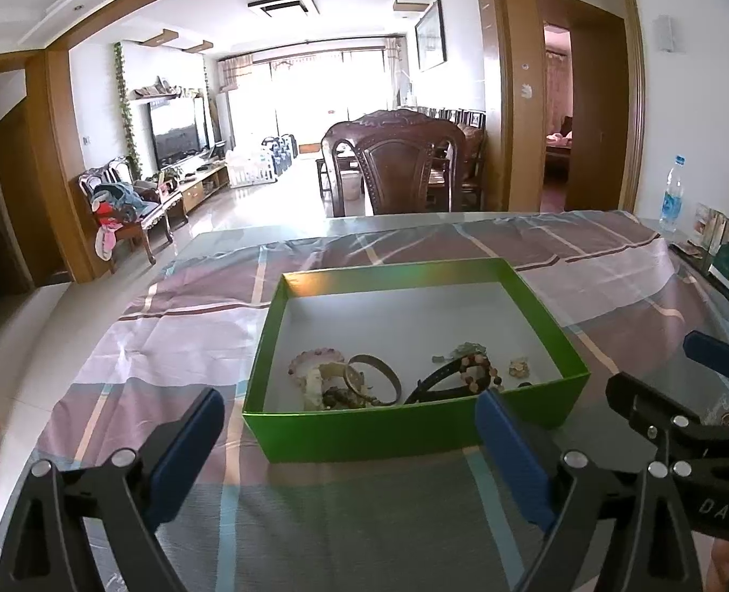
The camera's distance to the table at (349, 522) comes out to 0.21 m.
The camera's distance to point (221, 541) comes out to 0.19 m.
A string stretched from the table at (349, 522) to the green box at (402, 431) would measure 0.08 m.
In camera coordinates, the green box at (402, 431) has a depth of 0.23 m.
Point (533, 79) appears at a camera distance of 1.65 m.
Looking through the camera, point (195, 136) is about 4.10 m away.
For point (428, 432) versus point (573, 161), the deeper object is point (573, 161).
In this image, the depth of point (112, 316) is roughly 1.85 m.
